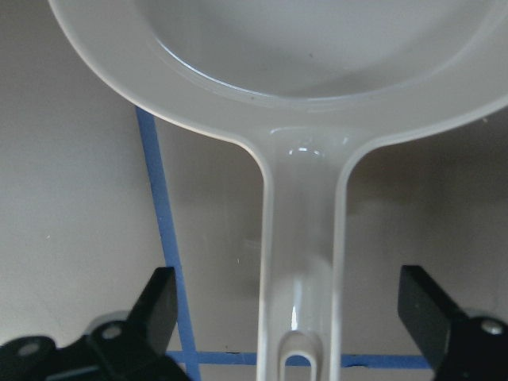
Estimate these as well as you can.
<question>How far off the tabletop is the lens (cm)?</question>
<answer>19.9</answer>
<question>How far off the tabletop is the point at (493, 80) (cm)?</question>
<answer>2.7</answer>
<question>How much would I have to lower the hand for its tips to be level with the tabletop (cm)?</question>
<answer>5.8</answer>
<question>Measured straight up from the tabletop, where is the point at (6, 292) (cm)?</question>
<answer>0.0</answer>
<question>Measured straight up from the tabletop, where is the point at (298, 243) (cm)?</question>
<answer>4.6</answer>
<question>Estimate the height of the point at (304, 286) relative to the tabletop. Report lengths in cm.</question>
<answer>5.0</answer>
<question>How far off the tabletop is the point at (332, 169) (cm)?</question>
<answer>3.9</answer>
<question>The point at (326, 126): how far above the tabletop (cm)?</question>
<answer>3.0</answer>
